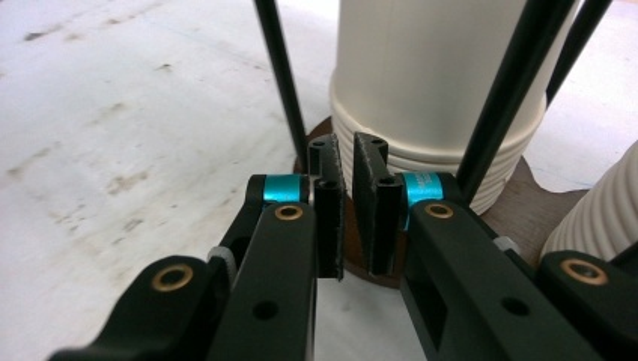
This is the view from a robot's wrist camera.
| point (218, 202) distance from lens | 16.3cm |
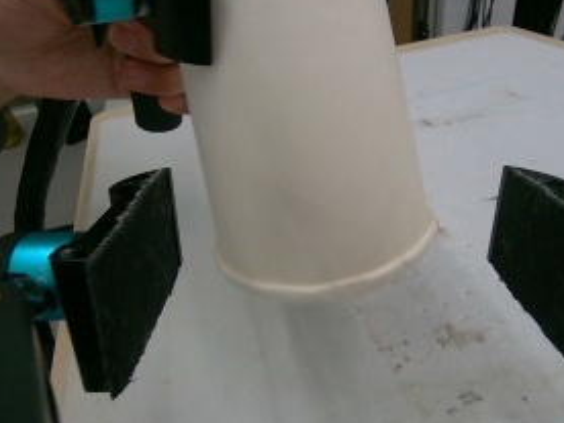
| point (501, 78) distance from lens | 43.7cm |
